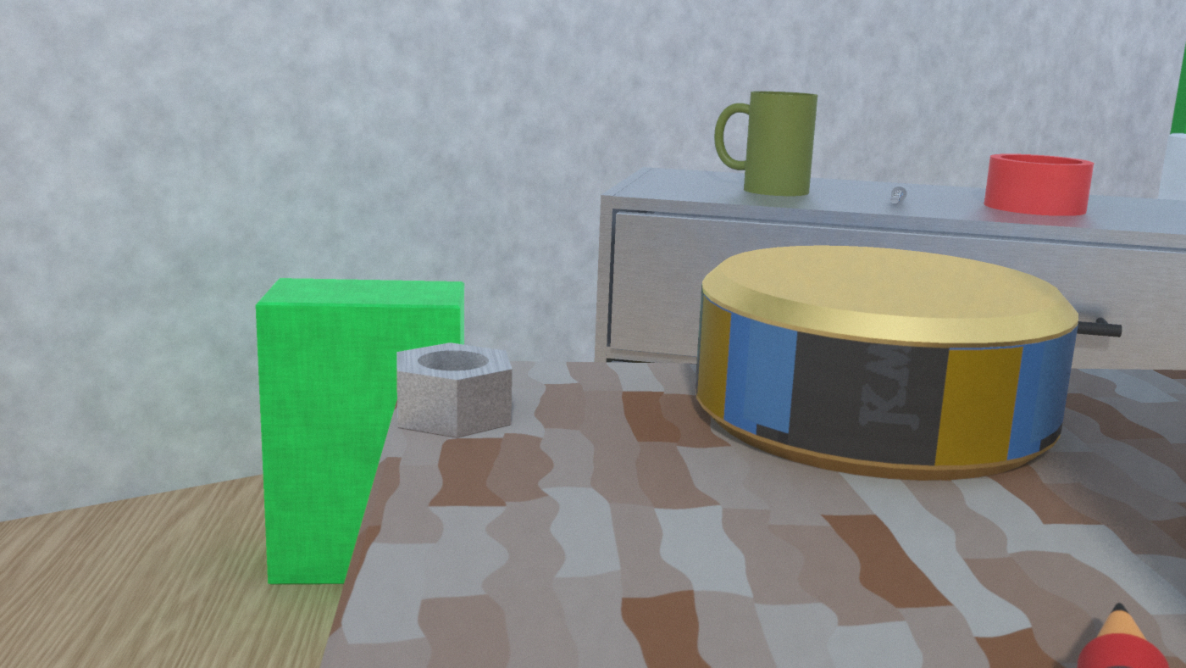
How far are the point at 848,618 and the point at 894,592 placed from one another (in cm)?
1.3

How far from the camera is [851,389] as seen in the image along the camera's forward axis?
226mm

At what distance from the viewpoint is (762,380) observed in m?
0.237

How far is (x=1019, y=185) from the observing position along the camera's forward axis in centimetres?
106.3

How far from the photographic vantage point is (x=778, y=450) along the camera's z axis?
0.785 feet

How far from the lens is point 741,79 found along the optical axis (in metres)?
2.771

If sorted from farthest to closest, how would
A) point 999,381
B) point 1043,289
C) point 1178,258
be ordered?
point 1178,258 → point 1043,289 → point 999,381

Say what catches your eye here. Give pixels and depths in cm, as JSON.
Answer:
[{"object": "nut", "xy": [453, 391], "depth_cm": 24.3}]

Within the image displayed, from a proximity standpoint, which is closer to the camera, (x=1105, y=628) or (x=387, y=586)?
(x=1105, y=628)

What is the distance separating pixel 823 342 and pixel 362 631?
0.110 m

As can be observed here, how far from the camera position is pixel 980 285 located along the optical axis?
255 mm

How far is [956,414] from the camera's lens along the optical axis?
22.4cm

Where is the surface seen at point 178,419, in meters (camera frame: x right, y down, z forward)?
(-0.822, 0.169, 2.203)

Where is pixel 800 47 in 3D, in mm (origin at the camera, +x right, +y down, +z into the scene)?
(531, -735, 2849)

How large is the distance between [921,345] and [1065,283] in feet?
2.813

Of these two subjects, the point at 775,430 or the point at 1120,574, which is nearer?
the point at 1120,574

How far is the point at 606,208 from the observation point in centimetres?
107.9
